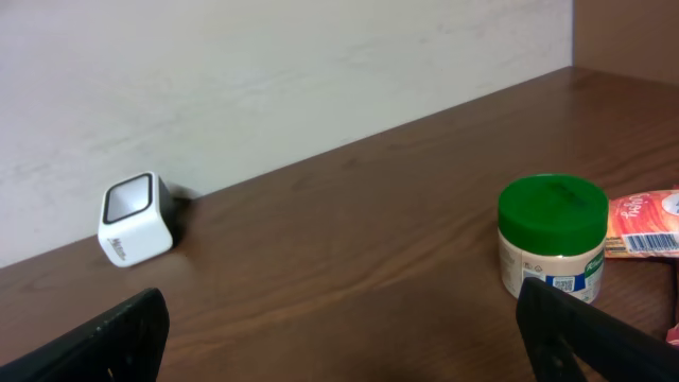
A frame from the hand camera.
From the lens, the spot at pixel [133, 193] is about 50.0 centimetres away.
Measured from the camera, the closer of the spot at pixel [75, 312] and the spot at pixel [44, 267] is the spot at pixel [75, 312].
The spot at pixel [260, 83] is at a depth of 54.9 centimetres.
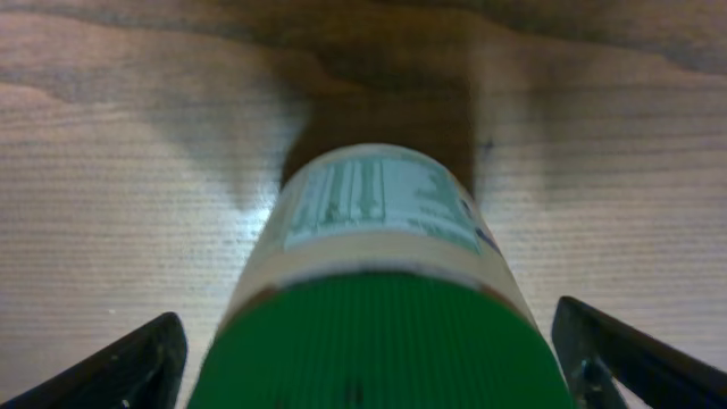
From the lens, the spot at pixel [624, 223] is about 12.3 centimetres away.
Measured from the camera, the closer of the spot at pixel [118, 384] and the spot at pixel [177, 243] is the spot at pixel [118, 384].
The spot at pixel [35, 206] is at a depth of 12.7 centimetres.
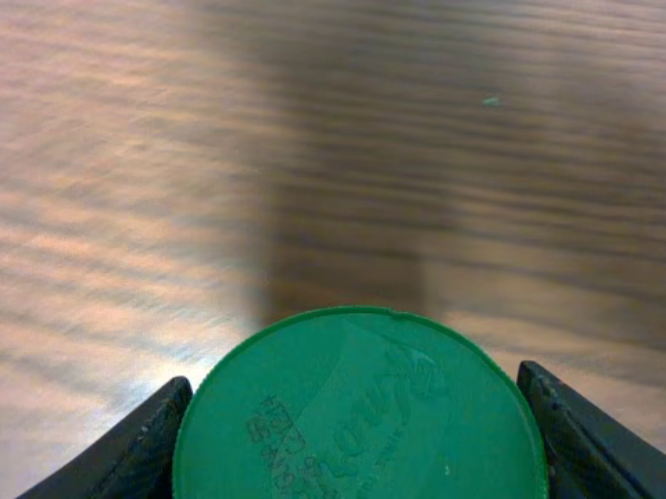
From the lens, the spot at pixel [32, 221] is about 16.5 centimetres away.
Measured from the camera, the closer of the spot at pixel [376, 372] and the spot at pixel [27, 444] is the spot at pixel [376, 372].
The spot at pixel [192, 193] is at a depth of 16.8 centimetres.
